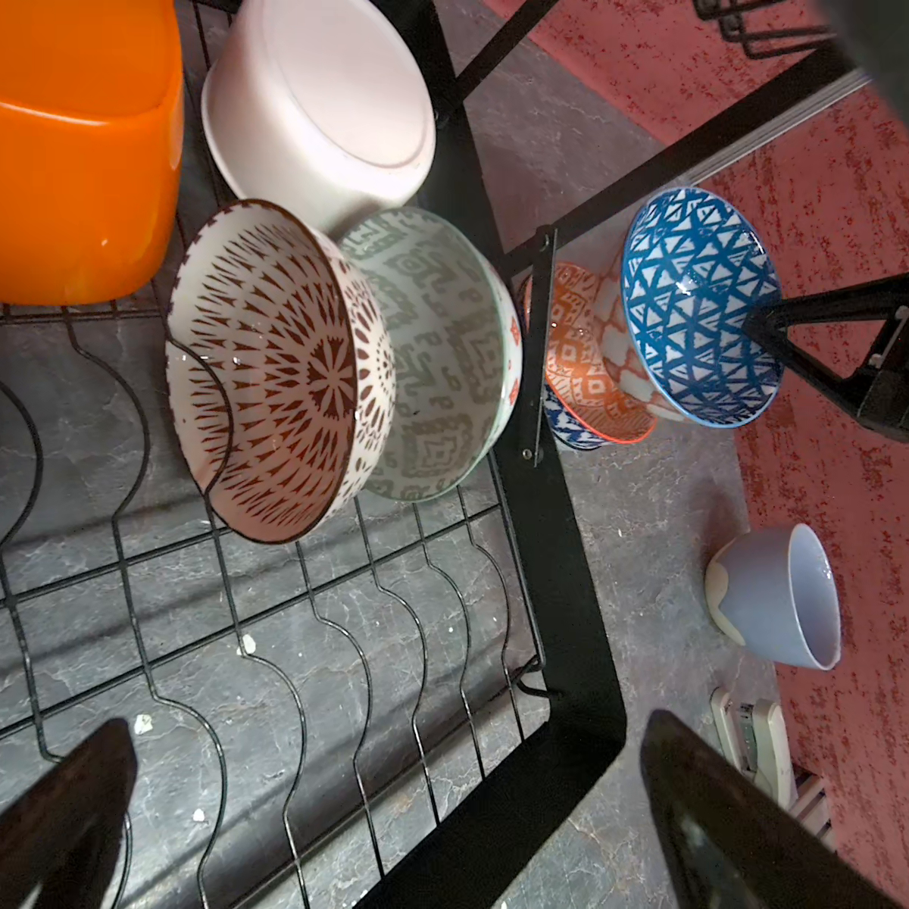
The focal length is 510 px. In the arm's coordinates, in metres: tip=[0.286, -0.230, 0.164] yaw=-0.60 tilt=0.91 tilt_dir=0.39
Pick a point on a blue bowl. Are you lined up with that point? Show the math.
Blue bowl: at (699, 273)
Going straight down, the gripper lands at: (168, 664)
Offset right in the picture ≈ 0.233 m
Offset up in the picture ≈ 0.189 m
Picture right, in the arm's axes = (cos(yaw), sin(yaw)) = (cos(-0.60), sin(-0.60)) = (0.825, -0.565)
Picture up, in the arm's axes = (-sin(yaw), cos(yaw)) = (0.565, 0.825)
Move = offset right × picture right + offset up × picture up = 0.233 × (0.825, -0.565) + 0.189 × (0.565, 0.825) = (0.299, 0.024) m
Target = tip + move = (0.286, -0.230) + (0.299, 0.024) = (0.585, -0.206) m
Length of the move = √(0.299² + 0.024²) = 0.300 m
Lined up (within 0.02 m)? 0.300 ≥ 0.02, so no
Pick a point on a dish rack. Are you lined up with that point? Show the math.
Dish rack: at (401, 806)
Going straight down, the gripper lands at: (168, 664)
Offset right in the picture ≈ 0.122 m
Offset up in the picture ≈ -0.073 m
Picture right, in the arm's axes = (cos(yaw), sin(yaw)) = (cos(-0.60), sin(-0.60)) = (0.825, -0.565)
Picture up, in the arm's axes = (-sin(yaw), cos(yaw)) = (0.565, 0.825)
Move = offset right × picture right + offset up × picture up = 0.122 × (0.825, -0.565) + (-0.073) × (0.565, 0.825) = (0.059, -0.129) m
Target = tip + move = (0.286, -0.230) + (0.059, -0.129) = (0.345, -0.359) m
Length of the move = √(0.059² + (-0.129)²) = 0.142 m
Lined up (within 0.02 m)? 0.142 ≥ 0.02, so no
